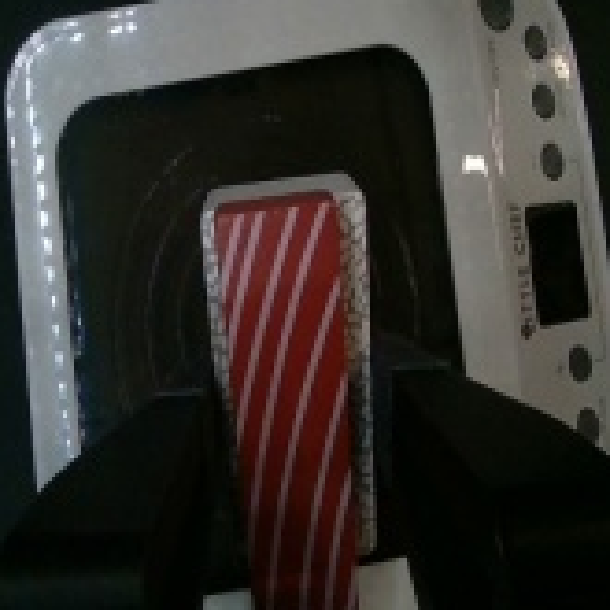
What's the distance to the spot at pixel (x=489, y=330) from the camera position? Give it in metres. 0.168
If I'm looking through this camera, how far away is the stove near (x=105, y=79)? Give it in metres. 0.163
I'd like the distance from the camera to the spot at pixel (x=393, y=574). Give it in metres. 0.165
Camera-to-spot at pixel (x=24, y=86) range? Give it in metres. 0.162
